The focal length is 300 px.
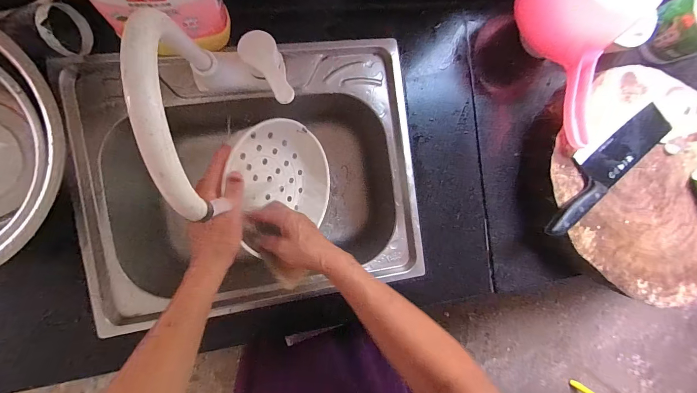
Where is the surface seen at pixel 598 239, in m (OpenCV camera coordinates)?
(0.420, 0.072, 0.503)

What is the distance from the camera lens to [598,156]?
1.599 ft

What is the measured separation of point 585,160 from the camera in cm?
48.6

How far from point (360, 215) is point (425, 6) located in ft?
1.405

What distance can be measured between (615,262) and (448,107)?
15.21 inches

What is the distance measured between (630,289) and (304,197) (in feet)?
1.955

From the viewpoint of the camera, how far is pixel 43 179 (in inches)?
14.36

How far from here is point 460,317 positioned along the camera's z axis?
129.5 cm

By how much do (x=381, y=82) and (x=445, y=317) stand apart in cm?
111.3

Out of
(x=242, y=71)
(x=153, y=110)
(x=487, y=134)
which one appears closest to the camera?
(x=153, y=110)

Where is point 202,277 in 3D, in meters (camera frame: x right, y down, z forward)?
(-0.170, 0.094, 0.348)

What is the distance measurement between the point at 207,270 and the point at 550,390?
1689 mm

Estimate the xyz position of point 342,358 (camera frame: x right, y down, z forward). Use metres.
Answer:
(-0.011, 0.293, 0.541)

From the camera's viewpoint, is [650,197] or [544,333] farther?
[544,333]

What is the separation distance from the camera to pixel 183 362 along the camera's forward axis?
0.321 metres

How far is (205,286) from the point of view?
35.0cm

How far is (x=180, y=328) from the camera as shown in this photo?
1.064 ft

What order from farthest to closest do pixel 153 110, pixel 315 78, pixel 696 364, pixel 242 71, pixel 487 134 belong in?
pixel 696 364
pixel 487 134
pixel 315 78
pixel 242 71
pixel 153 110

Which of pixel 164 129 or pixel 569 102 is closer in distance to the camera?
pixel 164 129

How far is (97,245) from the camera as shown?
1.470 ft

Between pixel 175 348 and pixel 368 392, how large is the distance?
0.335 meters

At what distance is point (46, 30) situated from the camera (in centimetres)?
37.5

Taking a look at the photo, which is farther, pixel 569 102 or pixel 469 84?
pixel 469 84
